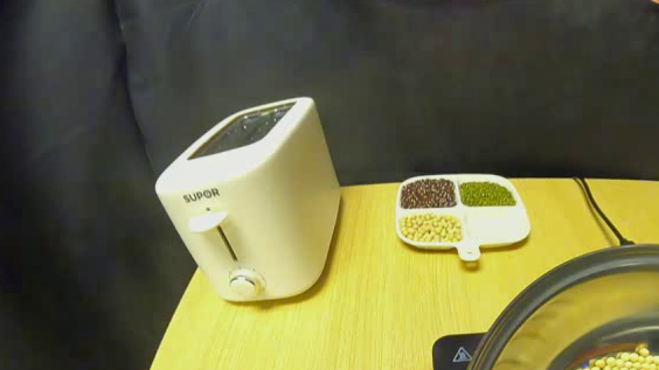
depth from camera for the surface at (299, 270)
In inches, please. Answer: 12.9 inches.
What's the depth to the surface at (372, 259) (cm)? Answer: 37.7 centimetres.
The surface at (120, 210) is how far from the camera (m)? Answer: 0.454 metres.
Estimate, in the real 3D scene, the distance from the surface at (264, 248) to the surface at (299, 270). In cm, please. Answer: 4.3 centimetres.
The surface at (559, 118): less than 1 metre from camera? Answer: Yep.
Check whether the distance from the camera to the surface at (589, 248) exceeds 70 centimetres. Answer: Nope.
